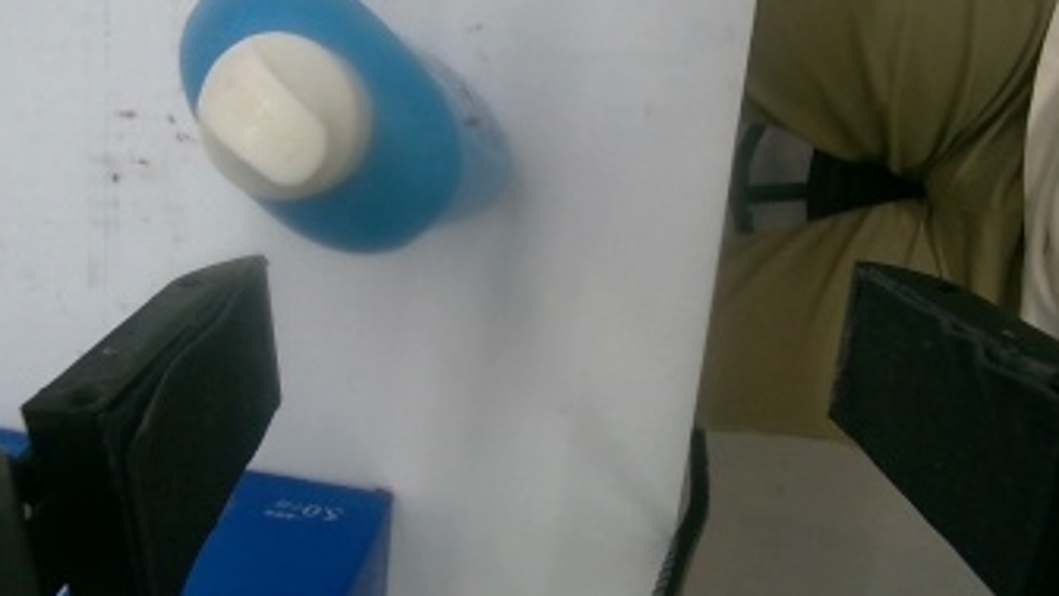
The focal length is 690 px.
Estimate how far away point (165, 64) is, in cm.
32.8
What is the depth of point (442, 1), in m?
0.313
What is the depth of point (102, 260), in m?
0.344
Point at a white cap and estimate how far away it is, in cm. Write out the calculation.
Position in the image: (282, 102)
Endpoints: (200, 115), (370, 115)
Apparent size = 370 - 200 = 170 px
Actual size ≈ 3.3 cm
Depth = focal length · actual size / apparent size = 690 · 3.3 / 170 = 13.4 cm
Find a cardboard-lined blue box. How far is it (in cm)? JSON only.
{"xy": [291, 559], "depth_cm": 28.4}
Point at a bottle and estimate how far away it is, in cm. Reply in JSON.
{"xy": [354, 137], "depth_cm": 13.1}
